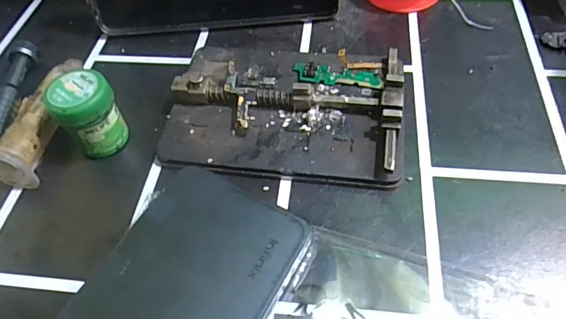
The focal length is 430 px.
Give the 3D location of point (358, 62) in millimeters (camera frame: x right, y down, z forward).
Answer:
(45, -58, 257)

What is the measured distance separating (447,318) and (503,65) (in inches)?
6.38

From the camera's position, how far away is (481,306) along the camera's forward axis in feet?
0.582

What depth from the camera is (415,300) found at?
182 millimetres

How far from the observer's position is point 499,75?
0.255 m

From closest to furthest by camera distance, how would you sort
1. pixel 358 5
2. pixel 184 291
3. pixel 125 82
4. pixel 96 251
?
1. pixel 184 291
2. pixel 96 251
3. pixel 125 82
4. pixel 358 5

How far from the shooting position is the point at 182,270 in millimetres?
185

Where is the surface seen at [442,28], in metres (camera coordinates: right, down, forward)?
(0.105, -0.087, 0.282)

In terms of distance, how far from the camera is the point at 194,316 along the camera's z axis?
174 mm

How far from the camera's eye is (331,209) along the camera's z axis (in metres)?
0.210

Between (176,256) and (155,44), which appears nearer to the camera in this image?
(176,256)

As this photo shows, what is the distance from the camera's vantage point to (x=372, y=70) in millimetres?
251

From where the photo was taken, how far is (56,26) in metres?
0.311

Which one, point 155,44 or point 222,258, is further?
point 155,44

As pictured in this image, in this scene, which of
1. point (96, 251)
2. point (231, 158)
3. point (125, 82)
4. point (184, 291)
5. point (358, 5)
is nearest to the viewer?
point (184, 291)

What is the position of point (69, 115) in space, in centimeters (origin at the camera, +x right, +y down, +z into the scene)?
(-10.3, -2.1, 20.6)

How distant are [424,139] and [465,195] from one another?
0.038 meters

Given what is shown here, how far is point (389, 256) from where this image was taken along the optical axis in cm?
19.4

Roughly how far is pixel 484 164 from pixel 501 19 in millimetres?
121

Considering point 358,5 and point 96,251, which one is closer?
point 96,251

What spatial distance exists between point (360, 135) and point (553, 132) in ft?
0.339

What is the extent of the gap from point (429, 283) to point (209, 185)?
110 mm

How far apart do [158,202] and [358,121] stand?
0.366ft
